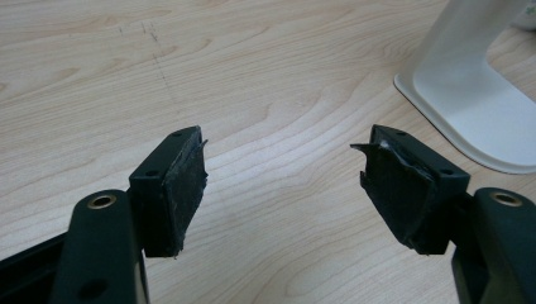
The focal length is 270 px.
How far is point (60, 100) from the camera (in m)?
0.206
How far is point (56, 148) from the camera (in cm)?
18.4
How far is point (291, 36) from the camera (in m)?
0.280
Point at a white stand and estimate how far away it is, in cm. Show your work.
Position in the image: (475, 107)
Opposite edges: (397, 86), (513, 86)
Size in the image = 513 − 397 = 116 px
True size ≈ 11.1 cm
Depth = focal length × true size ÷ size in the image = 270 × 11.1 ÷ 116 = 25.8 cm
